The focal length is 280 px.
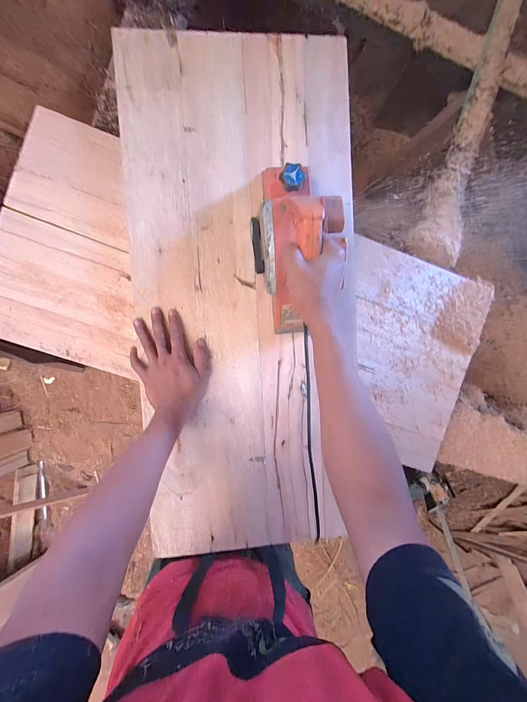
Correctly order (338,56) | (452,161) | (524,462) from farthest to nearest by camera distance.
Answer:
(524,462) > (452,161) > (338,56)

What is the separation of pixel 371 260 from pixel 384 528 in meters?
0.449

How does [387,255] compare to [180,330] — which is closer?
[180,330]

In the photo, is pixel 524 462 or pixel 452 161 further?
pixel 524 462

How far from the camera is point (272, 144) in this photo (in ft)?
1.642

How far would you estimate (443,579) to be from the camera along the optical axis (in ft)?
0.779

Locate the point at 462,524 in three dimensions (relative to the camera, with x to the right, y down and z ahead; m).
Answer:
(1.156, 1.011, 1.625)

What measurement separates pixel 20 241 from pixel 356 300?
2.024ft

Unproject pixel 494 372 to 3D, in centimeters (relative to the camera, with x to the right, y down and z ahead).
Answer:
(88.1, 8.4, 106.5)

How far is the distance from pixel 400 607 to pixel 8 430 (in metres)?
1.554

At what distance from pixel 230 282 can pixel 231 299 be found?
0.029 m

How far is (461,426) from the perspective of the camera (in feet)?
2.002

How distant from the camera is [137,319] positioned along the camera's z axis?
481 mm

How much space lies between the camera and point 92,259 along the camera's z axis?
1.633ft

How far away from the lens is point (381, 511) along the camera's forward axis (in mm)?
309

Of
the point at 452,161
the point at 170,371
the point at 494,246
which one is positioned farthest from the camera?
the point at 494,246

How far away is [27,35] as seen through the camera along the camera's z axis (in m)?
1.113

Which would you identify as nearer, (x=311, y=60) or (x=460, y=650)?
(x=460, y=650)

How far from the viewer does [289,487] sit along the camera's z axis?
531 mm

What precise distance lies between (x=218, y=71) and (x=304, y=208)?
37.0cm

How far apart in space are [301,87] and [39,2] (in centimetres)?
140.3

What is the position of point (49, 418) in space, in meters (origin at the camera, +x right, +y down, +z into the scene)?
(-0.971, 0.307, 1.269)

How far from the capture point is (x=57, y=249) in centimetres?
49.6
